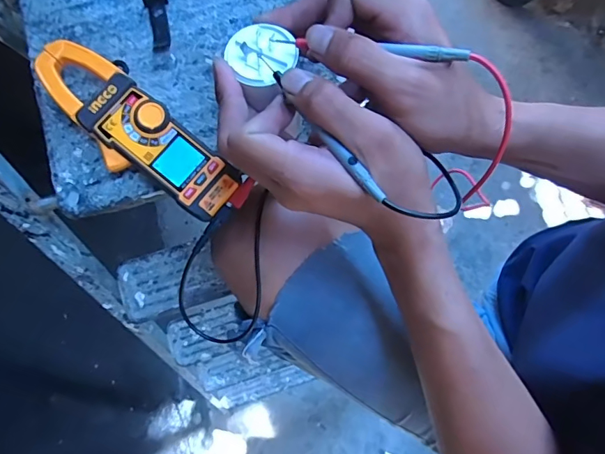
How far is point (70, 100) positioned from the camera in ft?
1.17

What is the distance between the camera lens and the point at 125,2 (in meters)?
0.41

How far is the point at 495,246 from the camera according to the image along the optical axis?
1.43 meters

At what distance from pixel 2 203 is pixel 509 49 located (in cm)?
169.3

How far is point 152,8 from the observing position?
401mm

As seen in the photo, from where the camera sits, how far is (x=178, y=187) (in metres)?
0.36

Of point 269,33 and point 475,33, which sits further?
point 475,33

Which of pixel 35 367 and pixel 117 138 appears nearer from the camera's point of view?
pixel 117 138

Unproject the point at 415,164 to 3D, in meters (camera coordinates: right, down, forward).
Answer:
(0.071, -0.039, 0.285)

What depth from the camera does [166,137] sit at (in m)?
0.36

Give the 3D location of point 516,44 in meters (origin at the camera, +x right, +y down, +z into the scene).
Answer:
(0.760, -0.648, 1.587)

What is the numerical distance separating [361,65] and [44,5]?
32.1 centimetres

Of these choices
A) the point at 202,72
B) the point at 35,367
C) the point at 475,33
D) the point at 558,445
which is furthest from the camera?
the point at 475,33

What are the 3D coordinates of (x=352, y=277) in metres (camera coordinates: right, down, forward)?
(0.045, 0.045, 0.407)

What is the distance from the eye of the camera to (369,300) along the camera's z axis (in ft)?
1.34

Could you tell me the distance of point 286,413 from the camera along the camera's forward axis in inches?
53.47

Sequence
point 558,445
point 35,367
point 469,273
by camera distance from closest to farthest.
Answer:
point 558,445 < point 35,367 < point 469,273

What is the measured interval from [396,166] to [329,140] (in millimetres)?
44

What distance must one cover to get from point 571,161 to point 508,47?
150.1 cm

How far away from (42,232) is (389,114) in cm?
31.6

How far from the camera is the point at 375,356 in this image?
16.03 inches

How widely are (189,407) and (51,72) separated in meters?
0.96

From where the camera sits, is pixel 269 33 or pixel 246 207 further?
pixel 246 207
